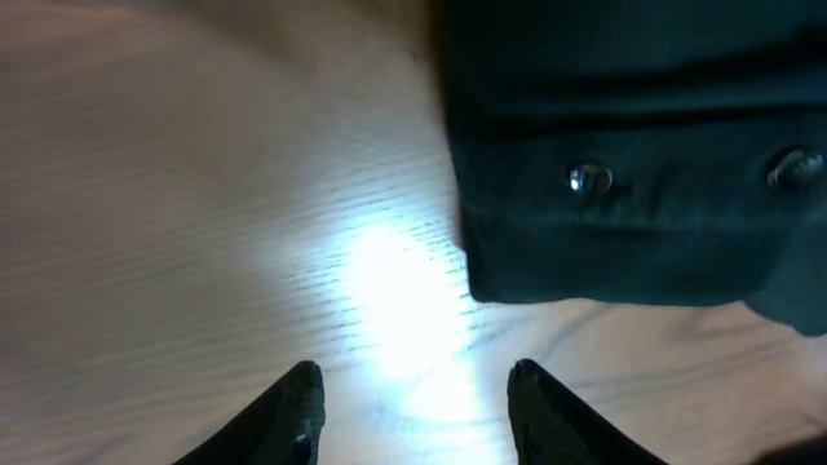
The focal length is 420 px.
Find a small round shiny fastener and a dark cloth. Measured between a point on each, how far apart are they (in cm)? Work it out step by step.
Small round shiny fastener: at (589, 176), depth: about 16.6 cm
Dark cloth: at (667, 91), depth: about 16.3 cm
Offset in the image plane: about 4.4 cm
Depth offset = 16.6 - 16.3 = 0.3 cm
Total distance = sqrt(offset in the image plane^2 + depth offset^2) = sqrt(4.4^2 + 0.3^2) = 4.4 cm
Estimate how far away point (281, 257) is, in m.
0.191
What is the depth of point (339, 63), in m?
0.163
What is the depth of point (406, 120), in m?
0.175
